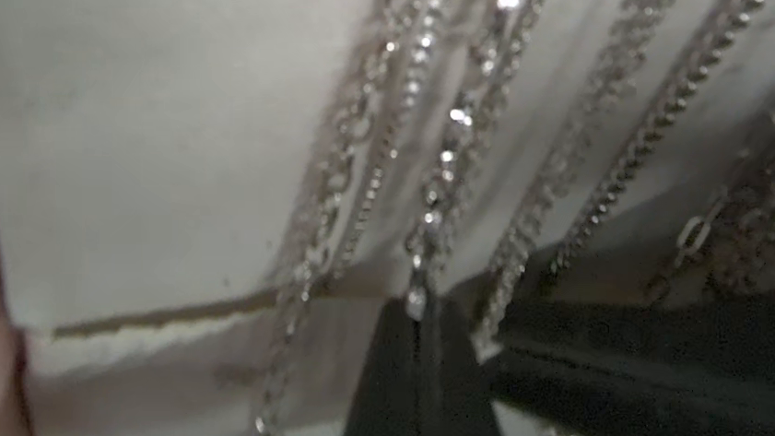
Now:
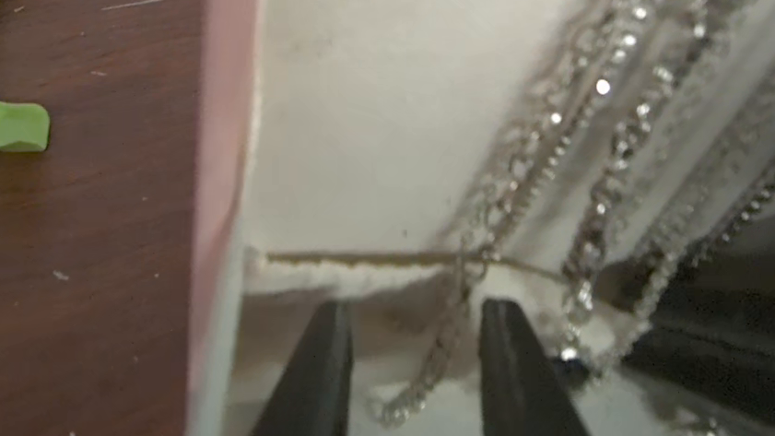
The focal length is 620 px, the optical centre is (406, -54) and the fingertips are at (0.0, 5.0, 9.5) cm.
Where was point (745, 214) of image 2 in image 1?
[595, 217]
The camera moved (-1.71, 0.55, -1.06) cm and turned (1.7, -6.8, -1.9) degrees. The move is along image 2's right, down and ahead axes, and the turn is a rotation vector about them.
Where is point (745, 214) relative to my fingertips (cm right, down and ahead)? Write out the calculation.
Match in image 1: (595, 217)
Lens distortion: small
Without the rotation = (595, 217) rotated by (-1.7, 6.8, 1.9) degrees = (672, 260)
Parallax in x = 672 - 745 = -73 px
Pixels from centre = 672 - 406 = 266 px
Depth = (focal length * move right - pixels from centre * move ahead) / parallax = (620 * (-1.71) - 266 * (-1.06)) / (-73) = (-1060.2 - (-281.96)) / (-73) = -778.24 / (-73) = 10.7 cm
Right of the camera ≈ 5.9 cm
Down from the camera ≈ 4.3 cm
Offset = (right, down, depth) - fingertips = (5.9, 4.3, 10.7) - (0.0, 5.0, 9.5) = (5.9, -0.7, 1.2) cm
Between the fingers? no
